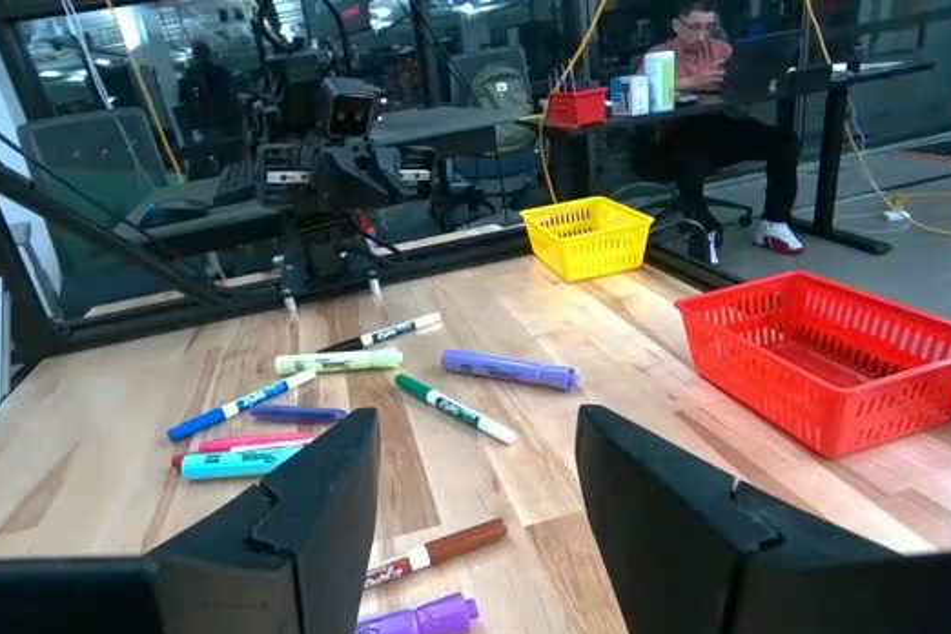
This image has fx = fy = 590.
Operator: Someone named the side of the purple Sharpie near (274, 412) that the red-orange marker near (467, 540) is on and got it wrong. Which side did they name, right or left?
Robot: Left.
Operator: Scanning the image like a line of Arabic text, which would you come to first, the purple marker near (472, 363) or the purple Sharpie near (274, 412)?
Robot: The purple marker.
Operator: With focus locked on the purple marker near (472, 363), does the red-orange marker near (467, 540) sit behind the focus or in front of the focus?
Robot: In front of the focus.
